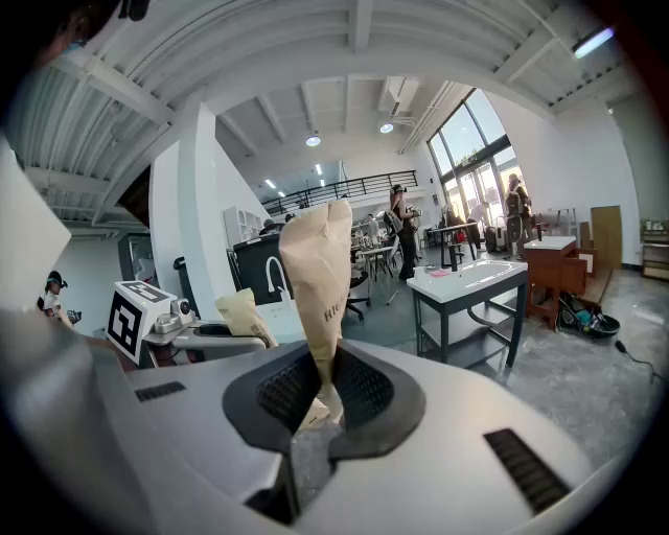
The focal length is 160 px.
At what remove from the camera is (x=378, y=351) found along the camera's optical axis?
0.272 feet

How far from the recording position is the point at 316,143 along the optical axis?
4.965 metres

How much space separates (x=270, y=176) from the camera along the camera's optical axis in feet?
17.852

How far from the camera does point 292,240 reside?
74mm

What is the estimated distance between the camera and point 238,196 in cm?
285.5

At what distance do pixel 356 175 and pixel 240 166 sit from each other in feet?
15.254

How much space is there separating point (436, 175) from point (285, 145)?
18.872ft

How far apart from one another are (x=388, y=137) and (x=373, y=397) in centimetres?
772.2

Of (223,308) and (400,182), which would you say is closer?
(223,308)

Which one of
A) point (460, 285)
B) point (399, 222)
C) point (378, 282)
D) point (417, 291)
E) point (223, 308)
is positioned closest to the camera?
point (223, 308)

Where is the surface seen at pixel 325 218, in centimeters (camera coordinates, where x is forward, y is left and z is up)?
(7.7, 0.4, 2.3)

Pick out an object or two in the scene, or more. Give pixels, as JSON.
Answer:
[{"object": "white sink", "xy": [476, 279]}]

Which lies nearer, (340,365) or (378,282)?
(340,365)

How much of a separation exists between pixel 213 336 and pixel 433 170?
693.4cm

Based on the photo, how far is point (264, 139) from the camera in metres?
4.658

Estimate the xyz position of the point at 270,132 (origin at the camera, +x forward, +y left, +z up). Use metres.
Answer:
(4.400, 2.241, 4.707)

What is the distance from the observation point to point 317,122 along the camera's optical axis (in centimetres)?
443.7

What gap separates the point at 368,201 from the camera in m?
5.900
